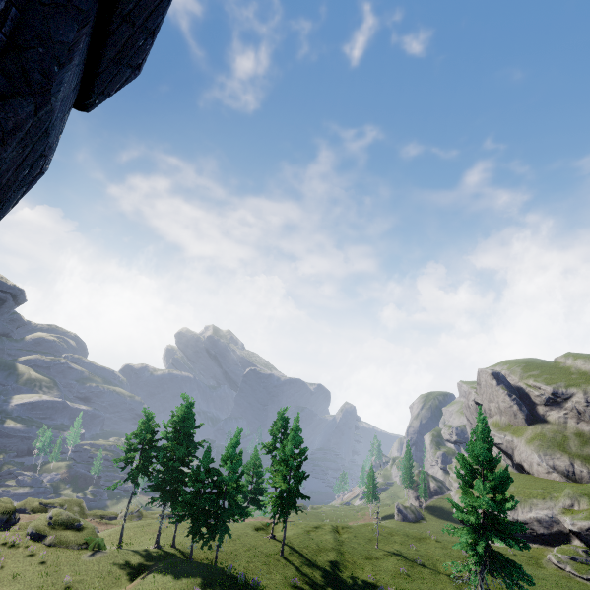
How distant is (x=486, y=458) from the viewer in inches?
901

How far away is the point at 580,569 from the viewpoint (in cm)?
3415

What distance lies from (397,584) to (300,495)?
11398 mm

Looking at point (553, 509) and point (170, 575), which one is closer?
point (170, 575)

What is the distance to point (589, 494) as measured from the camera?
4106 cm

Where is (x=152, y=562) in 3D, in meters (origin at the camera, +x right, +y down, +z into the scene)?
(-11.90, 22.36, 26.01)

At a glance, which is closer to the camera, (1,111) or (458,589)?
(1,111)

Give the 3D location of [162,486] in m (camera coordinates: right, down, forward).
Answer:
(-12.17, 17.53, 28.67)

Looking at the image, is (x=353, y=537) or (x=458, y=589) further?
(x=353, y=537)

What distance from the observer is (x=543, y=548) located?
40.6 m

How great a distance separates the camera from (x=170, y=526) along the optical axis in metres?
37.0

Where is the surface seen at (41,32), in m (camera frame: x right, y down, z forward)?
(-1.17, -1.21, 1.48)

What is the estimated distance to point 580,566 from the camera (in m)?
34.5

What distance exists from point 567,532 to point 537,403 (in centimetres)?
2992

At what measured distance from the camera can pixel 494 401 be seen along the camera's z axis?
69831mm

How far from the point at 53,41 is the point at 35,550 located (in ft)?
130

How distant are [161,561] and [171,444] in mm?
8924

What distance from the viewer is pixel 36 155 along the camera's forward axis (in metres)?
1.76

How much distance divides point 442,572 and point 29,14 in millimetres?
45746

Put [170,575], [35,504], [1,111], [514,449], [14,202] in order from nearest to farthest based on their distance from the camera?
[1,111]
[14,202]
[170,575]
[35,504]
[514,449]

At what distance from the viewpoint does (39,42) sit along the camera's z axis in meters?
1.47

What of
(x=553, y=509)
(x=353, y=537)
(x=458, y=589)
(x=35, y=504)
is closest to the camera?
(x=458, y=589)

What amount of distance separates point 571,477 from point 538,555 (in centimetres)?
1934
